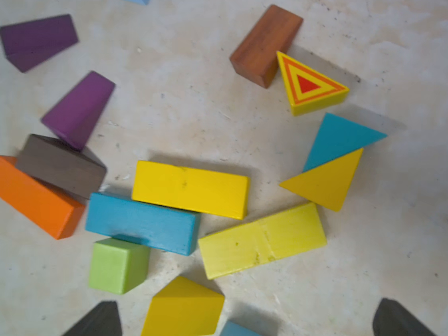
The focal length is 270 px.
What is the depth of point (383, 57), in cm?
19.8
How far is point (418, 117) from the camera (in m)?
0.19
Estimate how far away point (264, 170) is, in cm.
20.7
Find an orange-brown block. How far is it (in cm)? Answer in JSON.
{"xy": [53, 211], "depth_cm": 22.0}
